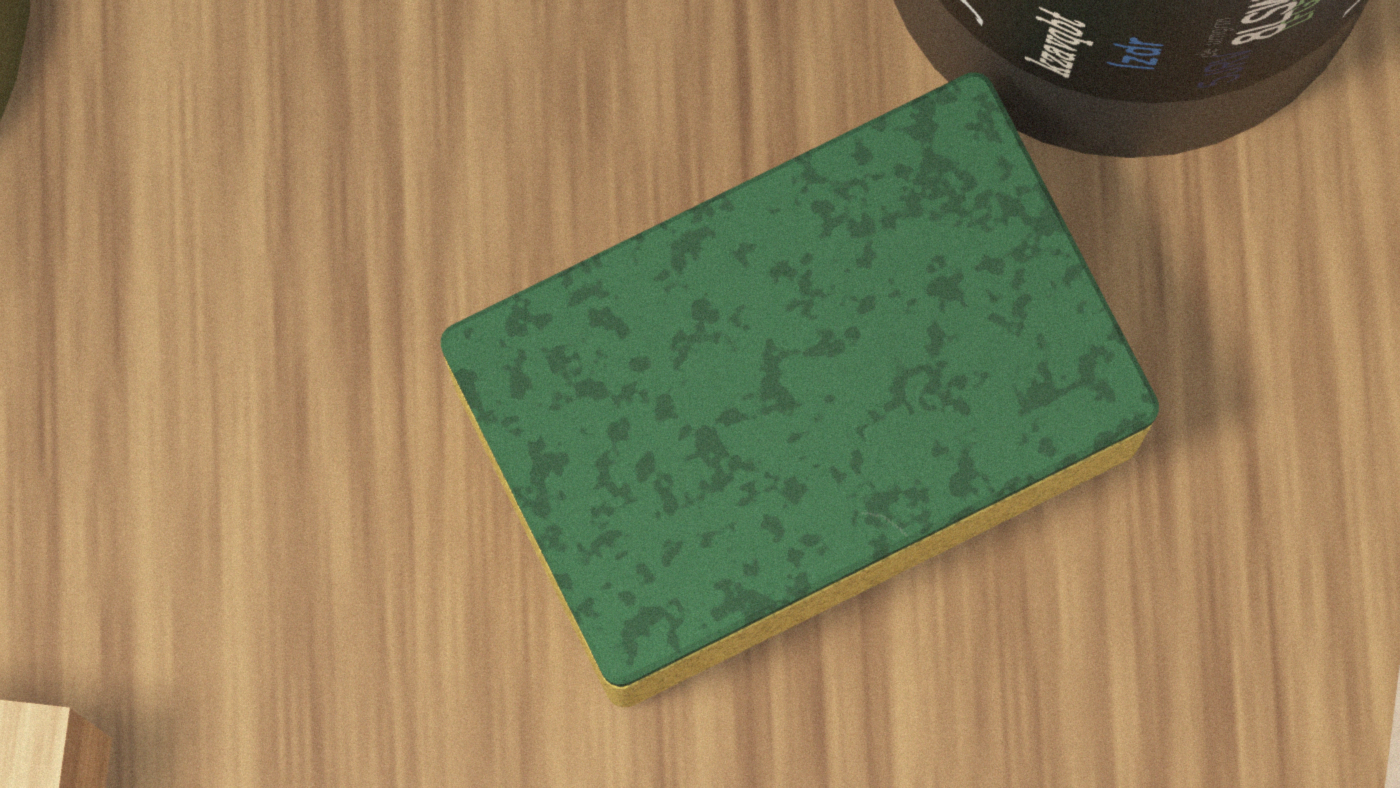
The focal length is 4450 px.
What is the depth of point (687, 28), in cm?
77.1
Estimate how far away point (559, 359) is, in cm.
72.1
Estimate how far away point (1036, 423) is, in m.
0.719
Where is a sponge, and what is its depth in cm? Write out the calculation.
Pixel: (800, 388)
Opposite edges: (522, 525), (1078, 249)
Size in pixels = sqrt((1078 - 522)^2 + (525 - 249)^2) = 621 px
True size ≈ 10.1 cm
Depth = focal length * true size / size in pixels = 4450 * 10.1 / 621 = 72.4 cm
